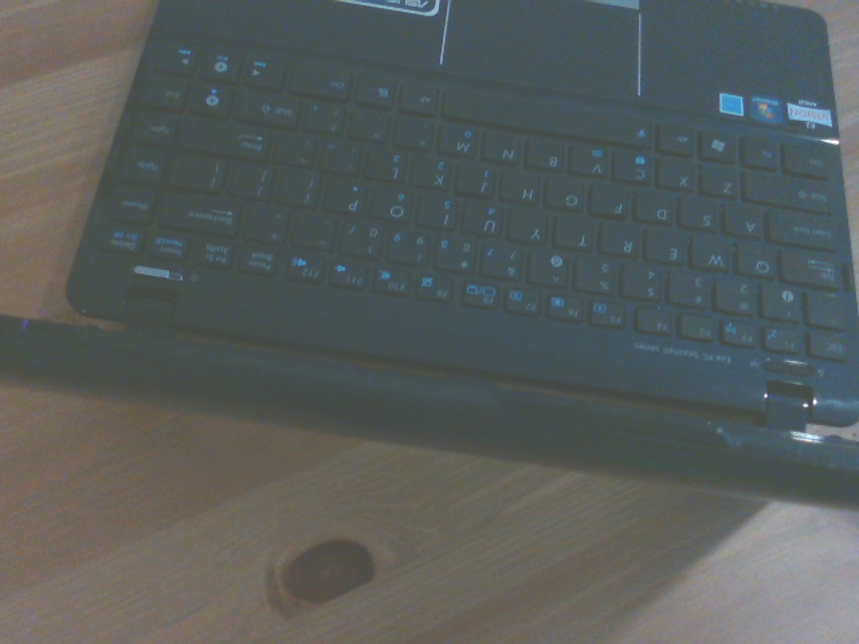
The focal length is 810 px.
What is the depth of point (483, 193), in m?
0.329
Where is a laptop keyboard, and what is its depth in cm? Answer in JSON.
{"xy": [324, 175], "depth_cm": 32.5}
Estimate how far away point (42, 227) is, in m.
0.324
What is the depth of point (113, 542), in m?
0.287
